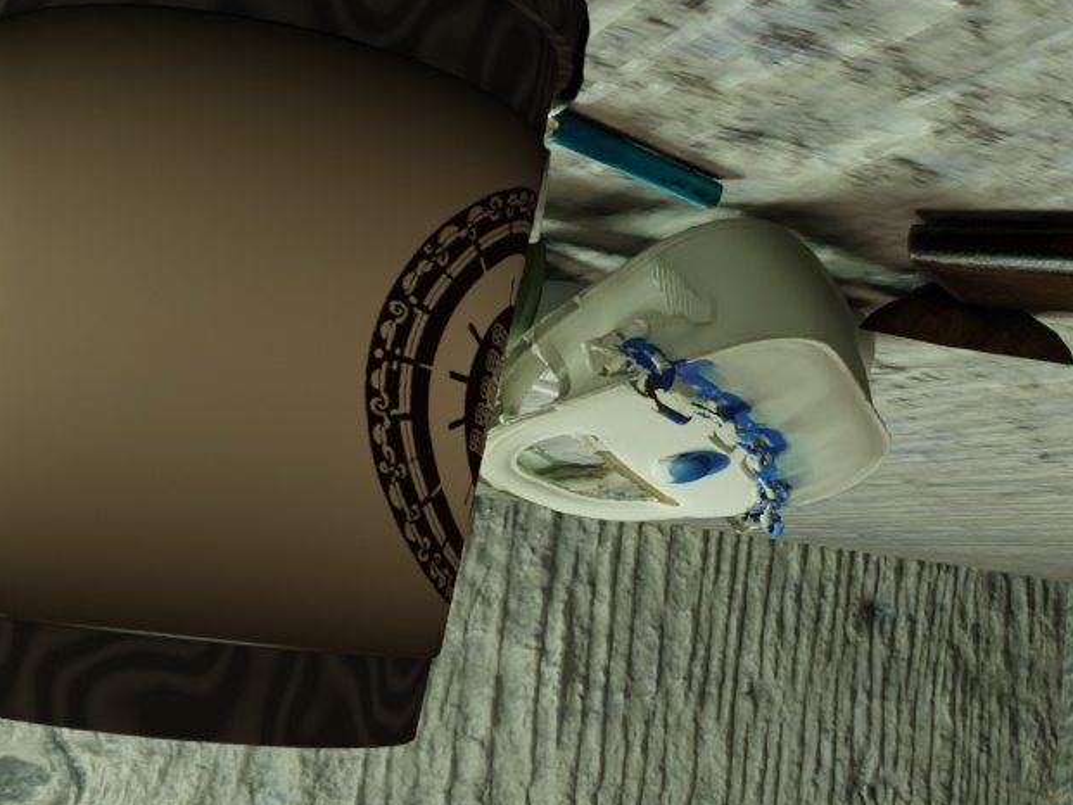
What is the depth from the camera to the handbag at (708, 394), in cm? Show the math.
Opposite edges: (486, 436), (888, 436)
Physical size parallel to the image plane ≈ 19.7 cm
Size in pixels = 888 − 486 = 402 px
Focal length ≈ 1590 px
Depth = focal length × physical size ÷ size in pixels = 1590 × 19.7 ÷ 402 = 77.9 cm
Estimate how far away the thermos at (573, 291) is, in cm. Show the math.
Opposite edges: (540, 302), (878, 343)
Physical size parallel to the image plane ≈ 18.4 cm
Size in pixels = √((878 − 540)² + (343 − 302)²) = 340 px
Depth = focal length × physical size ÷ size in pixels = 1590 × 18.4 ÷ 340 = 86.0 cm
